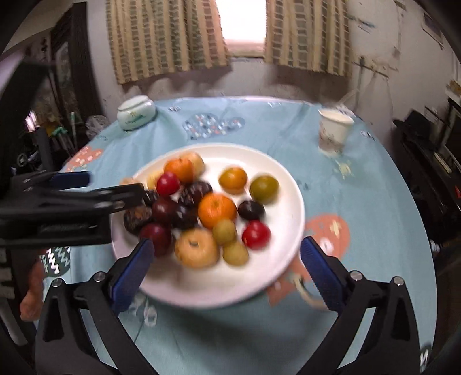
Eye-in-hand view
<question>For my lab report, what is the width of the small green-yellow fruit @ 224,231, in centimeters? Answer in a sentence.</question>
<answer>The breadth of the small green-yellow fruit @ 224,231 is about 2.5 centimeters.</answer>
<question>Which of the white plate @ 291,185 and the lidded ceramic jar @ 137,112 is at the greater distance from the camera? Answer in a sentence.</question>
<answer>Given the white plate @ 291,185 and the lidded ceramic jar @ 137,112, the farther one from the lens is the lidded ceramic jar.</answer>
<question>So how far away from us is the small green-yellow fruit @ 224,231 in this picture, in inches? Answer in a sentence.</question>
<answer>From the lens, the small green-yellow fruit @ 224,231 is about 6.8 inches away.</answer>
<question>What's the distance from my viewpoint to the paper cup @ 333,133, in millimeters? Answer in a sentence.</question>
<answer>Measured from the camera, the paper cup @ 333,133 is 276 millimeters away.</answer>
